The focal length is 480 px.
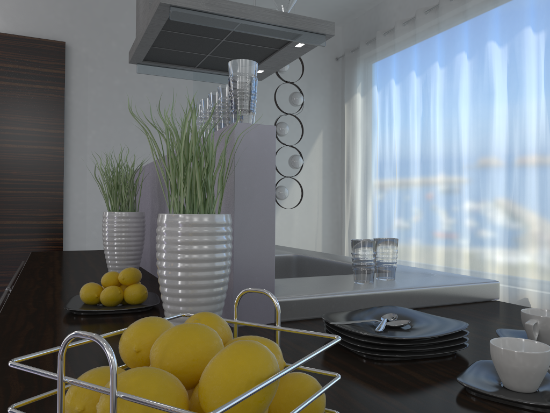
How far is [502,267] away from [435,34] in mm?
2314

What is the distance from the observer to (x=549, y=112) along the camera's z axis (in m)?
3.49

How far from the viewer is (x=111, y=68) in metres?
4.17

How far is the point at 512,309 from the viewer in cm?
125

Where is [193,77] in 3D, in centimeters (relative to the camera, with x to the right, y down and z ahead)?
(-54, -85, 315)

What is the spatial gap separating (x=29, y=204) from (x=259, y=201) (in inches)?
133

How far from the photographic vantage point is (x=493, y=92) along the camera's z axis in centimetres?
401

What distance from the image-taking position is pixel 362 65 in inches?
220

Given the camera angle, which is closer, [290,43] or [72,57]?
[290,43]

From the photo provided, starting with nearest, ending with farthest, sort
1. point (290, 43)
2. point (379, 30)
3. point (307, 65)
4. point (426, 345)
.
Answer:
1. point (426, 345)
2. point (290, 43)
3. point (379, 30)
4. point (307, 65)

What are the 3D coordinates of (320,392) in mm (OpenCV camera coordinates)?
(37, 151, 386)

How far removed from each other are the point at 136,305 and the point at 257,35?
1801 millimetres

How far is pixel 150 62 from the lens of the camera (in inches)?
118

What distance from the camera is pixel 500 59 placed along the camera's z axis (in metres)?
3.86

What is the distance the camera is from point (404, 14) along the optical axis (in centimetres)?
509

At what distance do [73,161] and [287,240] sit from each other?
272 centimetres

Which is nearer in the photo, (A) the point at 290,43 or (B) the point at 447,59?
(A) the point at 290,43

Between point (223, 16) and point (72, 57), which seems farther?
point (72, 57)

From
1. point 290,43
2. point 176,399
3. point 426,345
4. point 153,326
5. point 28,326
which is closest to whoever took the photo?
point 176,399

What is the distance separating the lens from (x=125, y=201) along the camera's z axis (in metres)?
1.69

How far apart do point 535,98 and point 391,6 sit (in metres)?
2.30

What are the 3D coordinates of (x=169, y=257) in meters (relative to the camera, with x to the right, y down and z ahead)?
(-0.19, 0.09, 0.88)

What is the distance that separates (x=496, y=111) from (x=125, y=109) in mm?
3177
